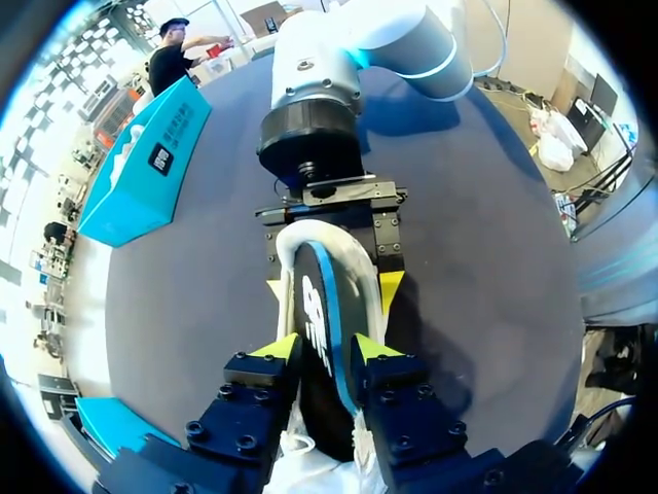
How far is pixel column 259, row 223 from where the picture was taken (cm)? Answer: 27.3 centimeters.
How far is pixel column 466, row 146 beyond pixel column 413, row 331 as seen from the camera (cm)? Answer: 4.8 centimeters.
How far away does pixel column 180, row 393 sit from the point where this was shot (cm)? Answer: 22.2 centimeters.
